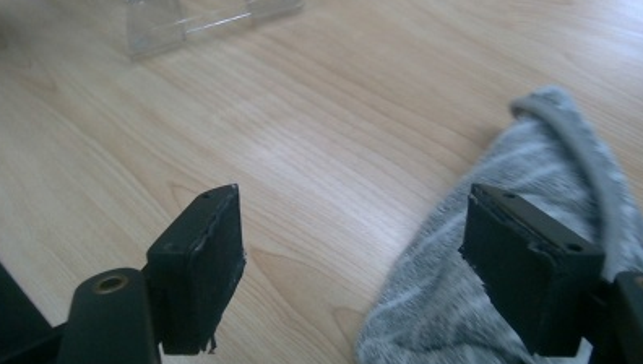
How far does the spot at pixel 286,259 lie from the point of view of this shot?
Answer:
19.8 cm.
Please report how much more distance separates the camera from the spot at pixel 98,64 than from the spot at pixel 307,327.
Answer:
9.8 cm.
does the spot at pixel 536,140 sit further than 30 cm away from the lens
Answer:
Nope.
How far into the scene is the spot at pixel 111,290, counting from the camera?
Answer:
6.4 cm.
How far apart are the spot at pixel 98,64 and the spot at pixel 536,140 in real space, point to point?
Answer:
31.0 cm.
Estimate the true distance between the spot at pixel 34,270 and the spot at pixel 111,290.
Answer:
20.0 cm.
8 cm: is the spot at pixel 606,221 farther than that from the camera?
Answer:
Yep.
